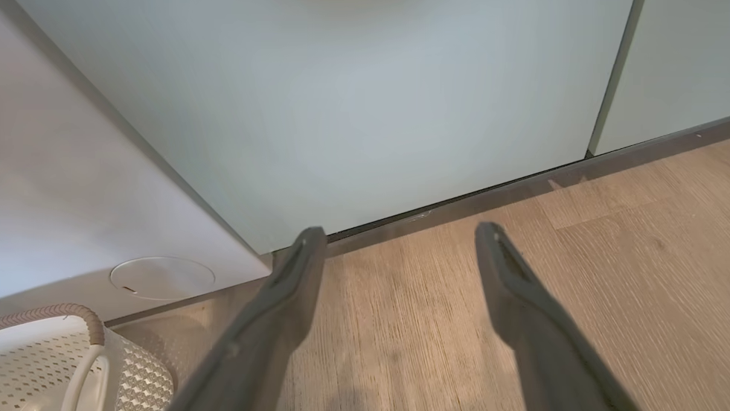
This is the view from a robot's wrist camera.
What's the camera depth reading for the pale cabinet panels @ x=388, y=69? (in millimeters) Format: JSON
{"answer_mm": 282}
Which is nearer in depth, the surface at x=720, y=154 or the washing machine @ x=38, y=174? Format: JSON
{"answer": "washing machine @ x=38, y=174"}
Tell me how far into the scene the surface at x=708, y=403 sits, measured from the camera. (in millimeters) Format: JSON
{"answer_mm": 318}
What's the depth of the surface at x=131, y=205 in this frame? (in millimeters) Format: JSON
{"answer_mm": 358}
